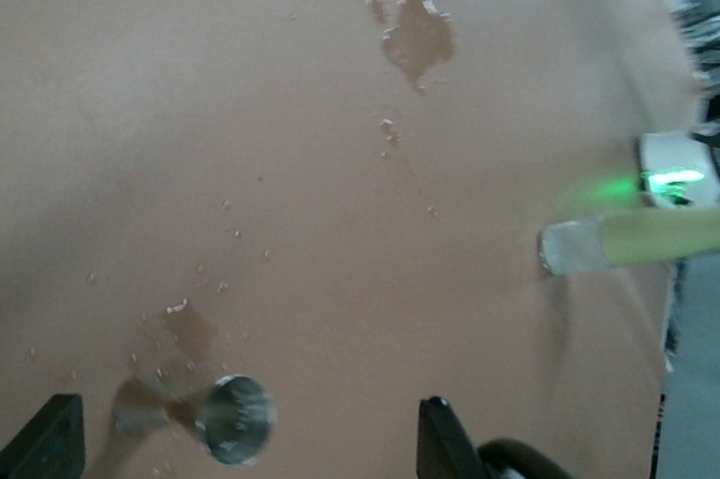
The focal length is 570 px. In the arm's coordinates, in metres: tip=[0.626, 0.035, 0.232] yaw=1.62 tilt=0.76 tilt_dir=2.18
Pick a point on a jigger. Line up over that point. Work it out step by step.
Jigger: at (229, 415)
Spot straight below the gripper: (25, 407)
Offset right in the picture ≈ 0.076 m
Offset up in the picture ≈ -0.005 m
Picture right, in the arm's axes = (cos(yaw), sin(yaw)) = (cos(1.62), sin(1.62)) = (-0.049, 0.999)
Picture up, in the arm's axes = (-sin(yaw), cos(yaw)) = (-0.999, -0.049)
Move = offset right × picture right + offset up × picture up = 0.076 × (-0.049, 0.999) + (-0.005) × (-0.999, -0.049) = (0.001, 0.076) m
Target = tip + move = (0.626, 0.035) + (0.001, 0.076) = (0.627, 0.111) m
Distance to move = √(0.001² + 0.076²) = 0.076 m
Lined up before the move (within 0.02 m)? 0.076 ≥ 0.02, so no
